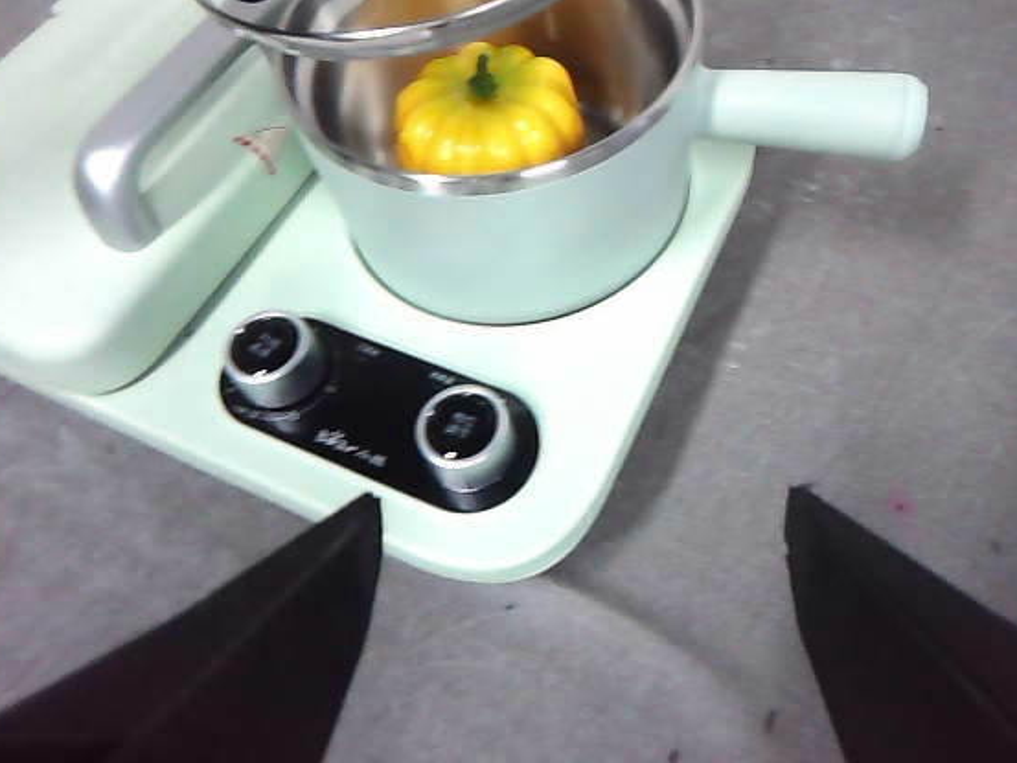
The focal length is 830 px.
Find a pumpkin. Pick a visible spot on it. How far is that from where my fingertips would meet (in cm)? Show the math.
Where the fingertips would meet: pixel (585, 518), depth ≈ 12.3 cm
Pumpkin: pixel (488, 105), depth ≈ 33.5 cm
Forward = object depth − fingertip depth = 33.5 − 12.3 = 21.2 cm
Right of the fingertips ≈ -3.8 cm
Down from the fingertips ≈ -11.6 cm
Distance = √(forward² + right² + down²) = √(21.2² + (-3.8)² + (-11.6)²) = 24.5 cm
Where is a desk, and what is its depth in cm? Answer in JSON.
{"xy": [970, 359], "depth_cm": 37.3}
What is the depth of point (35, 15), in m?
0.577
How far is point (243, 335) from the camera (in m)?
0.317
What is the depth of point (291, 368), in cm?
31.0
